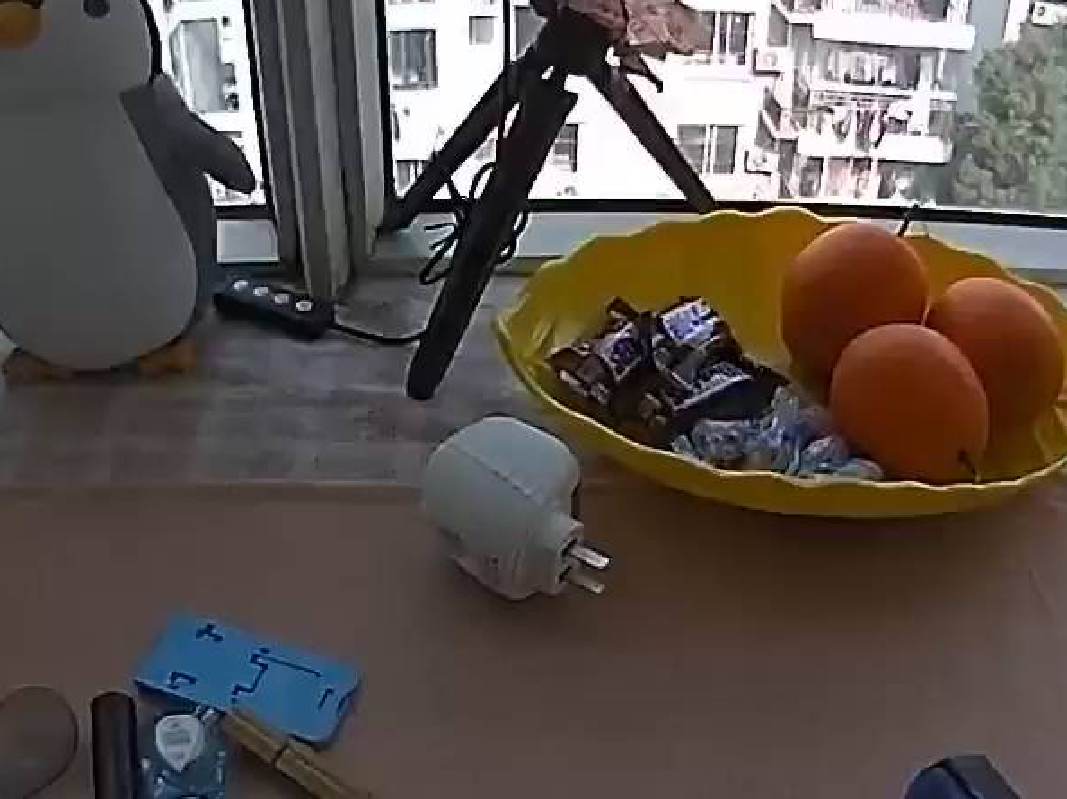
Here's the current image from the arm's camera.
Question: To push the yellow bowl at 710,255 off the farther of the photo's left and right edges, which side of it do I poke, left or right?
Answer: right

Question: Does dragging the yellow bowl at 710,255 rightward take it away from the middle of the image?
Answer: yes

